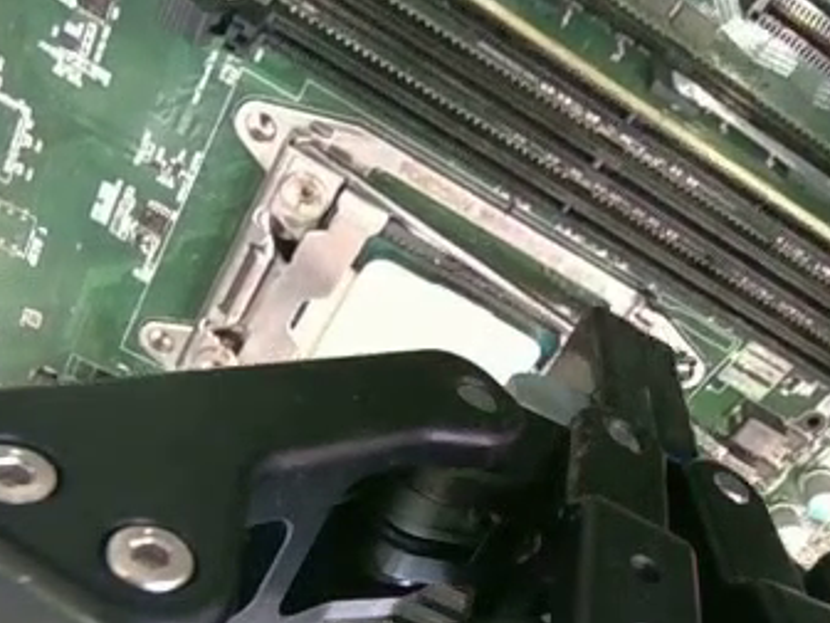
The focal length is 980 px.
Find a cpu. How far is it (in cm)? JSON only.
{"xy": [440, 317], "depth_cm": 19.2}
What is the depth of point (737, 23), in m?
0.16
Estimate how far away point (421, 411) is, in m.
0.10
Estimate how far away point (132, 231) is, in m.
0.19
